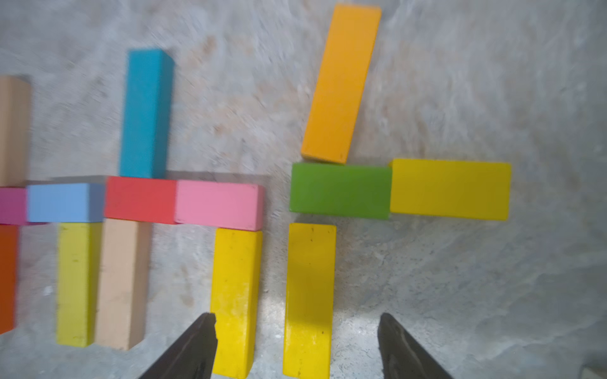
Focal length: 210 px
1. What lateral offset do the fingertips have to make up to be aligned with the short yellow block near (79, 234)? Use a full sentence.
The arm's lateral step to align the jaws with the short yellow block near (79, 234) is 0.169 m to the left.
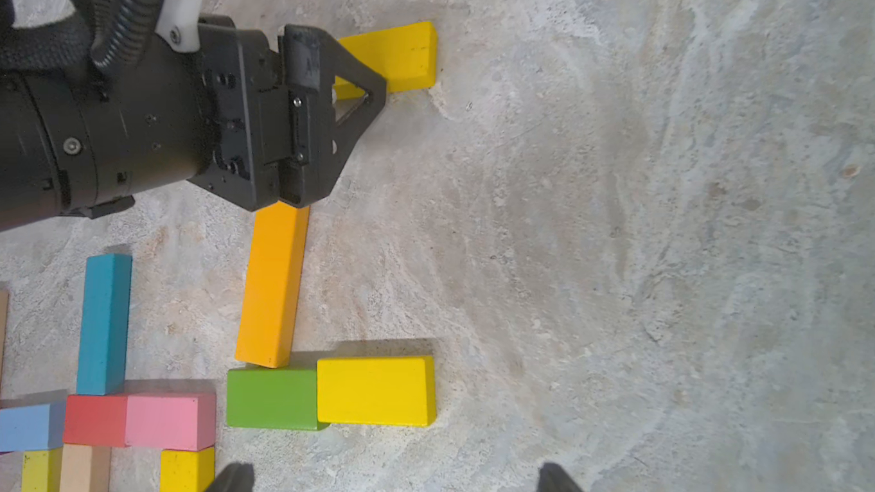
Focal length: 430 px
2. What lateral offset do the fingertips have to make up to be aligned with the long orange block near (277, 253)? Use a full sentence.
The arm's lateral step to align the jaws with the long orange block near (277, 253) is 0.067 m to the left.
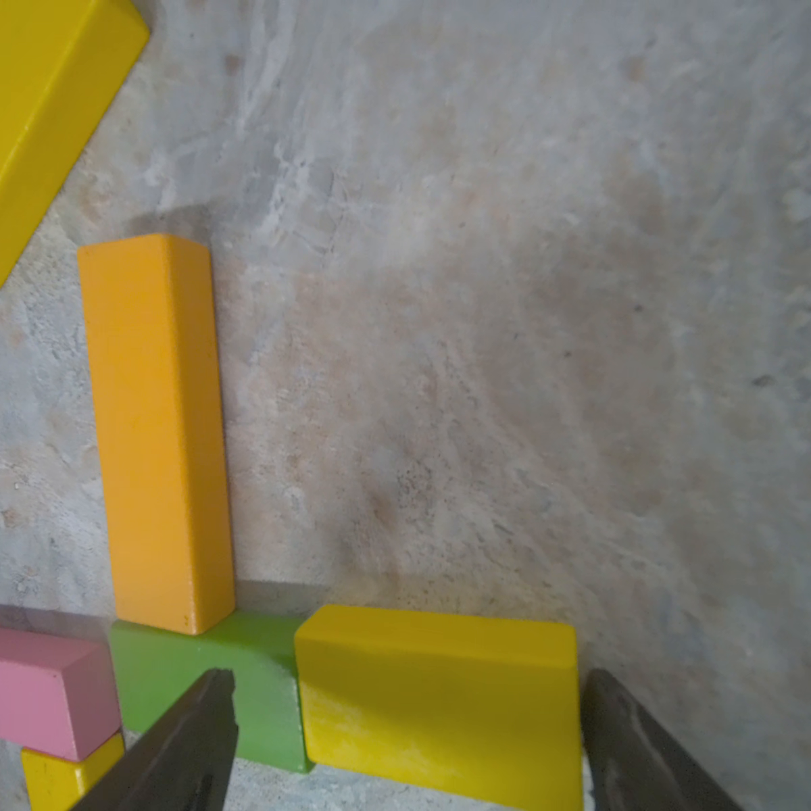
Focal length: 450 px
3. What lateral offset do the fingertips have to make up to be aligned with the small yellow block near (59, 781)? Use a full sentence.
The arm's lateral step to align the jaws with the small yellow block near (59, 781) is 0.108 m to the left.
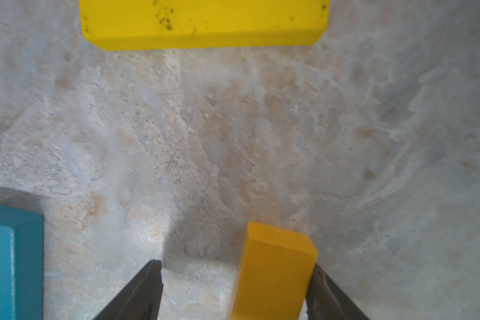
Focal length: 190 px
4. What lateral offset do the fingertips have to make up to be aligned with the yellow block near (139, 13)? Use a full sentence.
The arm's lateral step to align the jaws with the yellow block near (139, 13) is 0.035 m to the left.
